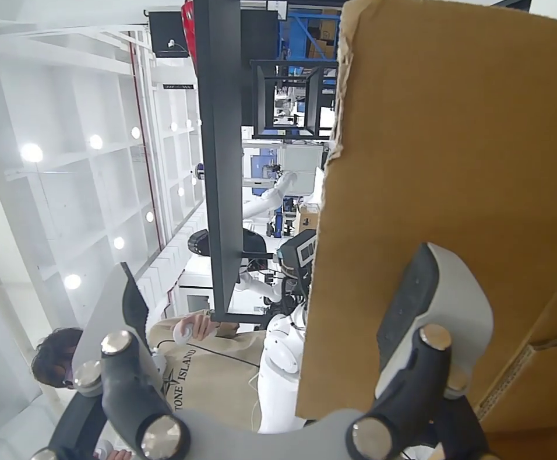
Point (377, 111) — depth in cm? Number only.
9.6

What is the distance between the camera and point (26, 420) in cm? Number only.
364.9

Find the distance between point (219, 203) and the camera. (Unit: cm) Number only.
59.6

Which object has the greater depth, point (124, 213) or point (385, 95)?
point (124, 213)

